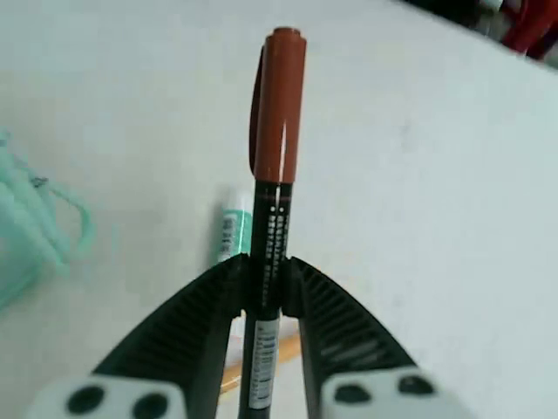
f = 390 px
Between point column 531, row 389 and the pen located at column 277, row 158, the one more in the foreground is the pen located at column 277, row 158.
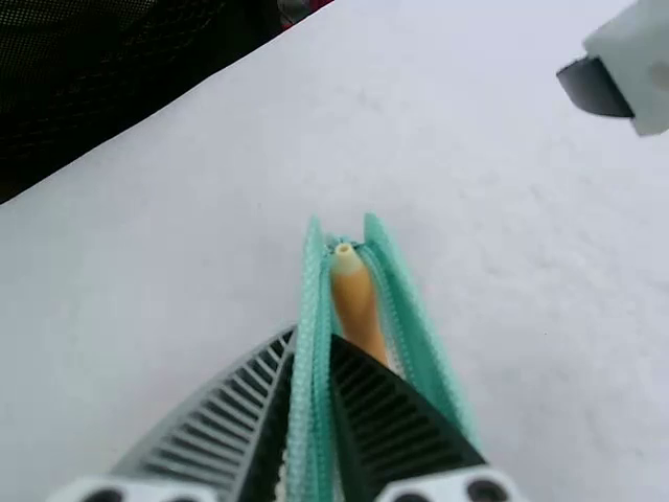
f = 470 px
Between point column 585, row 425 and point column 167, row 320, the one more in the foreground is point column 585, row 425.
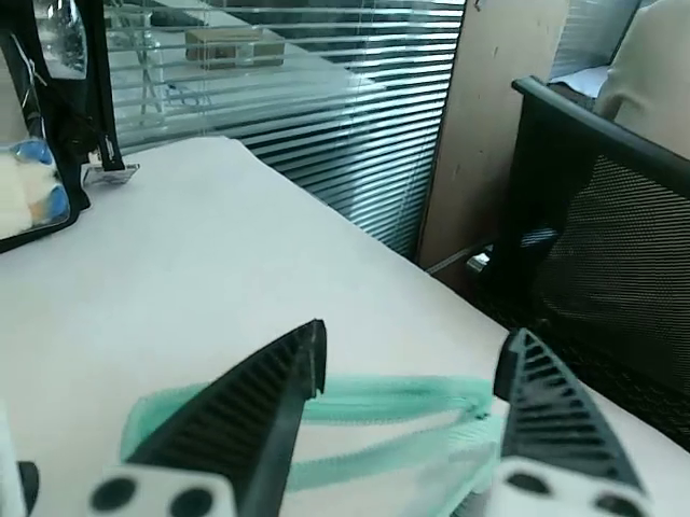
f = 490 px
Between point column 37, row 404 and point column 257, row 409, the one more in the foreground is point column 257, row 409.
